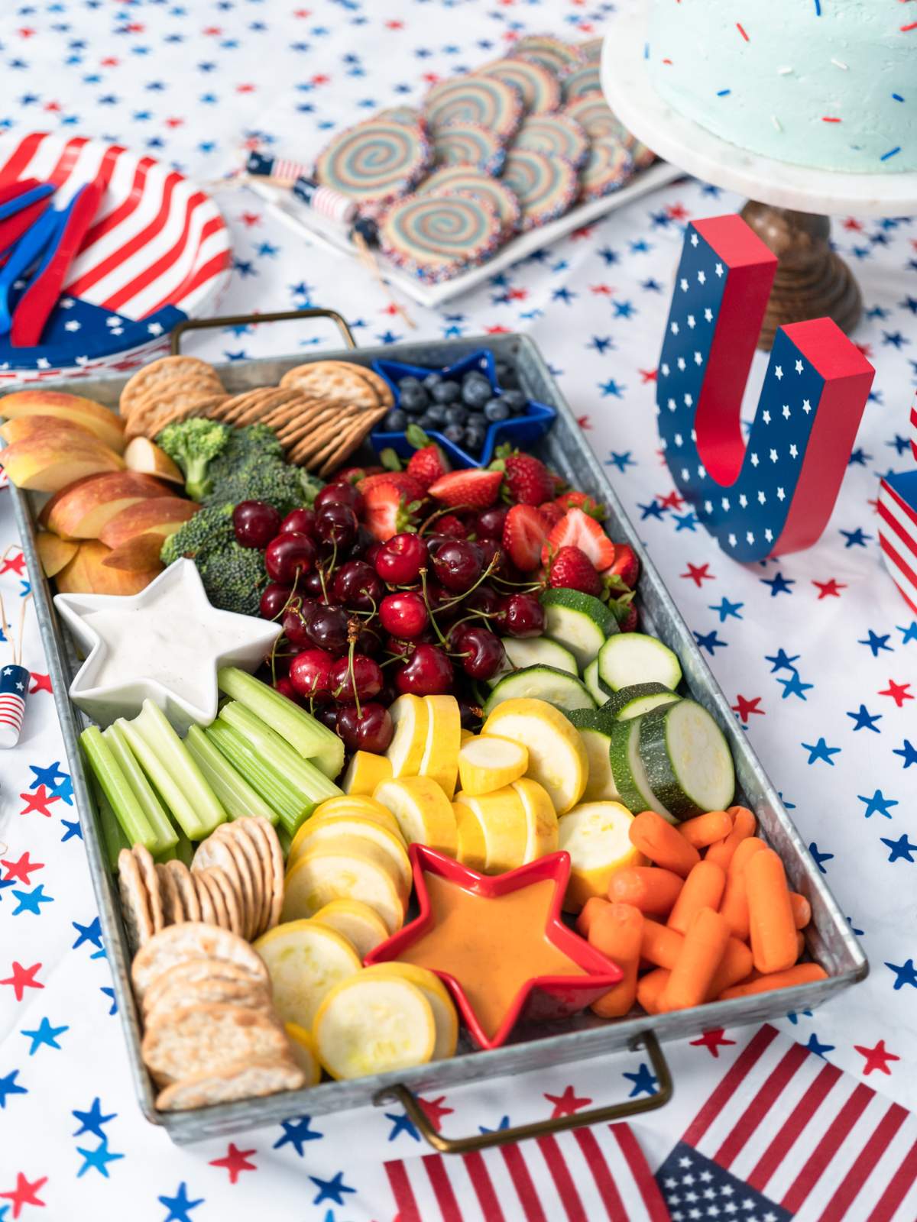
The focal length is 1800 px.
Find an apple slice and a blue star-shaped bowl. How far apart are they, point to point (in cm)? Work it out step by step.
Apple slice: at (101, 502), depth: about 86.6 cm
Blue star-shaped bowl: at (495, 431), depth: about 94.4 cm
Difference in the image plane: about 19.7 cm
Depth difference = 94.4 - 86.6 = 7.8 cm
Straight-line distance = sqrt(difference in the image plane^2 + depth difference^2) = sqrt(19.7^2 + 7.8^2) = 21.2 cm
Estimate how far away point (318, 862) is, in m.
0.749
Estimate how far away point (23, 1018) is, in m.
0.753
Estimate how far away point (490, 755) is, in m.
0.784
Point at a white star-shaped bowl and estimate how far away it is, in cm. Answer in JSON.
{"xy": [159, 648], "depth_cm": 83.0}
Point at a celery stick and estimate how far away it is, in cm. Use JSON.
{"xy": [173, 771], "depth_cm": 78.7}
